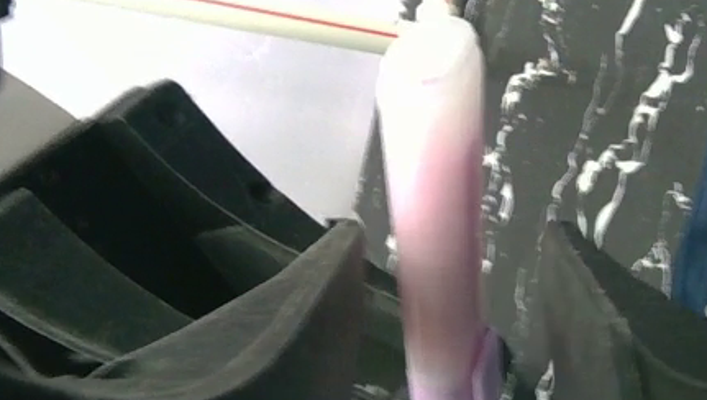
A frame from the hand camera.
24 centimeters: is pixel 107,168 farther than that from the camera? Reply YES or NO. NO
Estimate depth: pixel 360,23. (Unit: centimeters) It's 53.4 centimeters away.
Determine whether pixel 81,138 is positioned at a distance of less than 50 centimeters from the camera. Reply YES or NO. YES
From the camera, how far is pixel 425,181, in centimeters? I'd estimate 11.8 centimeters.
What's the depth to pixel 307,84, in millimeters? I'd estimate 724 millimeters.
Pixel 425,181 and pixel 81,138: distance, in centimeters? The distance is about 10.8 centimeters.
